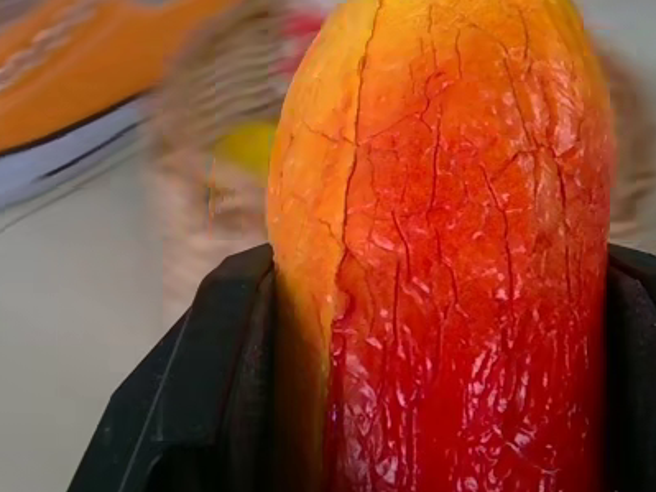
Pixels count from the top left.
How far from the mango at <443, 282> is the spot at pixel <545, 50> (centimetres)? 3.4 centimetres
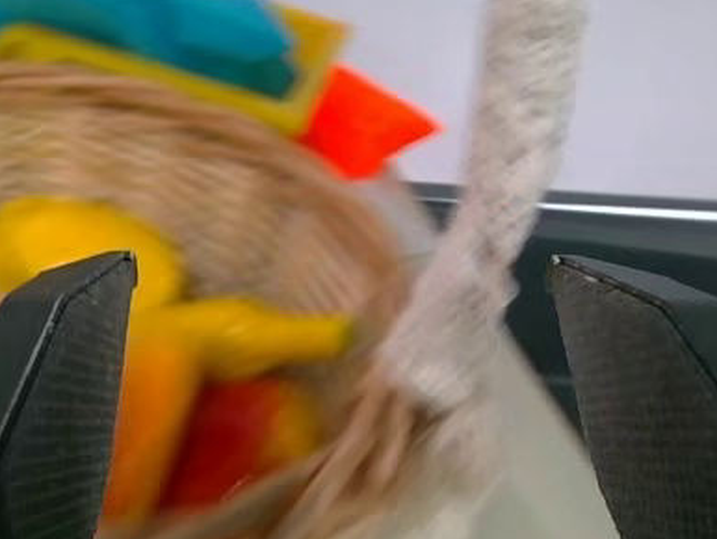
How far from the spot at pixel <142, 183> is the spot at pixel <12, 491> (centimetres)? 21.7 centimetres
